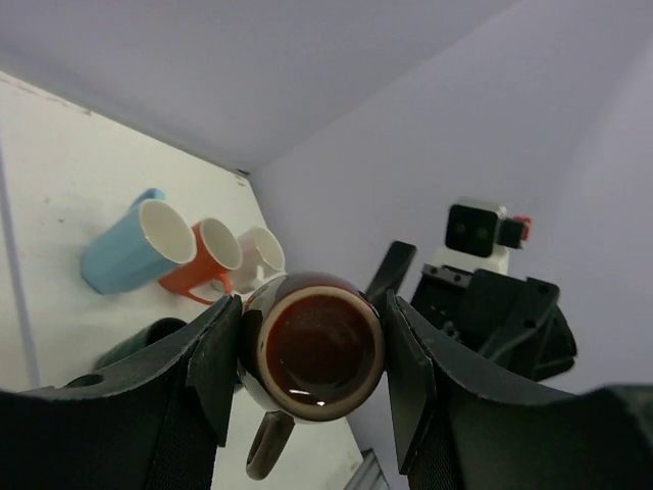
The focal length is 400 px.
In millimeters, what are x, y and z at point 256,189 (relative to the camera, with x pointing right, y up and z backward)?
(-202, 156, -1054)

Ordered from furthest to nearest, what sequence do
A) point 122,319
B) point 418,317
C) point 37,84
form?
point 37,84 > point 122,319 > point 418,317

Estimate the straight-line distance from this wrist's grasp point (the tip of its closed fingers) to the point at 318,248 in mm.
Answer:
827

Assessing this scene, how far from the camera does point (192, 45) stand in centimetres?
60.5

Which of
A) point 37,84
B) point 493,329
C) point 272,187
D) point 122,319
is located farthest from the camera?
point 272,187

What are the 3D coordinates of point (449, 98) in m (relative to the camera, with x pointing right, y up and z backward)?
(0.262, 0.337, -0.892)

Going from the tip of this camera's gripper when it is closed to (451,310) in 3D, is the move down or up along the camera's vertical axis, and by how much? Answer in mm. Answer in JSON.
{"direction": "down", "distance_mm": 25}

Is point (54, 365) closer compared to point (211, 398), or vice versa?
point (211, 398)

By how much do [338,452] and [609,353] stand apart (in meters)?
0.546

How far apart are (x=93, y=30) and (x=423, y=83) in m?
0.666

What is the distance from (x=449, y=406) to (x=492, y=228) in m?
0.310

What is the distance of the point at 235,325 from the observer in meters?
0.105

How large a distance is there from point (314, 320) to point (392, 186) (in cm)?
83.1

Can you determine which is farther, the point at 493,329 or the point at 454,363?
the point at 493,329

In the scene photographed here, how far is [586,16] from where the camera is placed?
0.803 metres

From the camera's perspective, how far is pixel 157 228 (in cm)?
46.9

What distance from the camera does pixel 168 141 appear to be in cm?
79.0

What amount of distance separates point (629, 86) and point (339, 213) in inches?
25.10

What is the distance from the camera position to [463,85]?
882 mm

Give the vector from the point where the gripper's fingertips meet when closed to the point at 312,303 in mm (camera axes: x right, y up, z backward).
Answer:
(2, 8, 28)

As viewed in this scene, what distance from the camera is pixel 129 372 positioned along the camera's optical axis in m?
0.074

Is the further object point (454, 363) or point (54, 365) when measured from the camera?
point (54, 365)

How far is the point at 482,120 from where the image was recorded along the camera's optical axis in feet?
2.827

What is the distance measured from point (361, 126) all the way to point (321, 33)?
29.3 centimetres

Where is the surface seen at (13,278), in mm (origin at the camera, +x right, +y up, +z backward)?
(-310, -29, -381)

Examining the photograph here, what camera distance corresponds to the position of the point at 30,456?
0.033m

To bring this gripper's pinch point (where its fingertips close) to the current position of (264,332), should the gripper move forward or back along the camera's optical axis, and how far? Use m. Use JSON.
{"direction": "back", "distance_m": 0.038}
